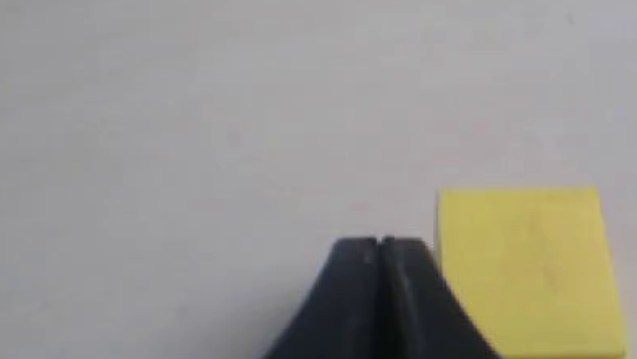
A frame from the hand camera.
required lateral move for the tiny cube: Right
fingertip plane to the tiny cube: 14.1 cm
